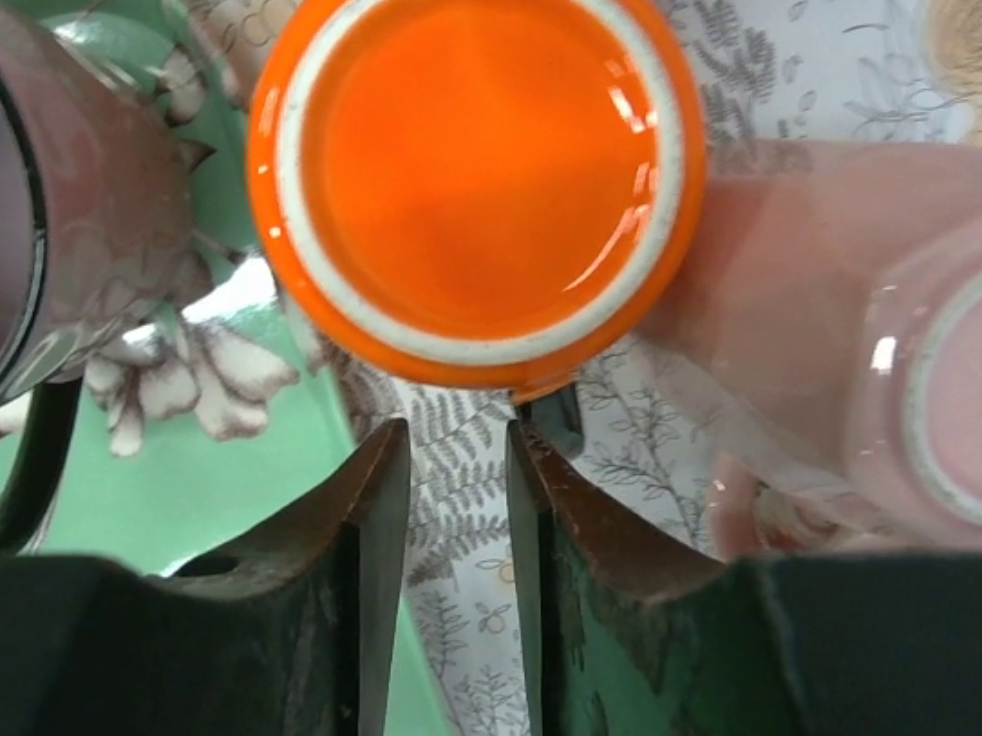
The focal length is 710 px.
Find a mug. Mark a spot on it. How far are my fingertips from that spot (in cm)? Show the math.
Where the fingertips would meet: at (452, 440), depth: about 14.9 cm
Mug: at (33, 223), depth: about 11.5 cm
Ahead = object depth - fingertip depth = 11.5 - 14.9 = -3.4 cm
Right of the fingertips: about -6.8 cm
Down from the fingertips: about -4.0 cm
Total distance = sqrt(ahead^2 + right^2 + down^2) = sqrt((-3.4)^2 + (-6.8)^2 + (-4.0)^2) = 8.6 cm
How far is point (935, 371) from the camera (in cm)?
10.3
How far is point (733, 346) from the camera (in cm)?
13.0
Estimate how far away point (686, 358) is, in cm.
15.0
